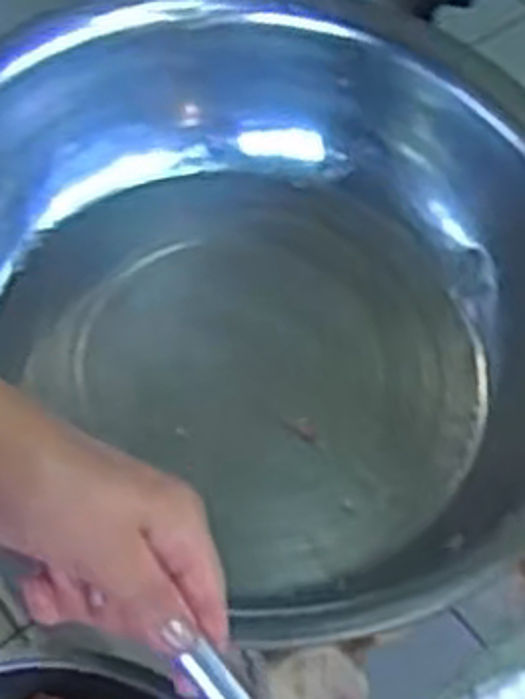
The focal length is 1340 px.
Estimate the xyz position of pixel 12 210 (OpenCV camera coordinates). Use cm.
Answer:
(-20.7, -11.4, 112.6)

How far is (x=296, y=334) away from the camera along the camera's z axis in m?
1.216

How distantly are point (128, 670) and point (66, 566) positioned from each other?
829 mm

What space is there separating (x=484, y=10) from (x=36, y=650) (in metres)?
1.206

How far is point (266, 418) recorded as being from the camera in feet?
3.768

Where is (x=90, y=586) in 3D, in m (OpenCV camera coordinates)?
(-0.067, 0.093, 0.523)

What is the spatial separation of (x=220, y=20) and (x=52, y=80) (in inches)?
6.16

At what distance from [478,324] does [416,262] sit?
80mm

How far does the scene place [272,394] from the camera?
47.39 inches

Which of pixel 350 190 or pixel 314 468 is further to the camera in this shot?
pixel 350 190

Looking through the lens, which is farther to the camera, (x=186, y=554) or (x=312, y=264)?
(x=312, y=264)

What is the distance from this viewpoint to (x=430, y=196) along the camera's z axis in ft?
3.897

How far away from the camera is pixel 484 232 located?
1.184 m

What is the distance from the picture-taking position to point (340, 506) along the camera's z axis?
107.3cm

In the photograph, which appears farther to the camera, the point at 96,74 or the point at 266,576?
the point at 96,74

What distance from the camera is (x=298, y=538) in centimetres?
106.4

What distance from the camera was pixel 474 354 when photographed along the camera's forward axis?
3.872 feet

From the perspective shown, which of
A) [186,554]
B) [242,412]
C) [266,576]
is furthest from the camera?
[242,412]

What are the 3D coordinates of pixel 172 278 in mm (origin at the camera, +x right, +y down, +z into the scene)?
(-82, -64, 1235)

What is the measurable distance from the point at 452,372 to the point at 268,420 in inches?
6.71

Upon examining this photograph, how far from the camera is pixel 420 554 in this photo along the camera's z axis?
3.506 ft

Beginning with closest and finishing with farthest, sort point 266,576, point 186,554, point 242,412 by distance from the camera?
point 186,554, point 266,576, point 242,412

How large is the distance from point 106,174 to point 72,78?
0.087 m
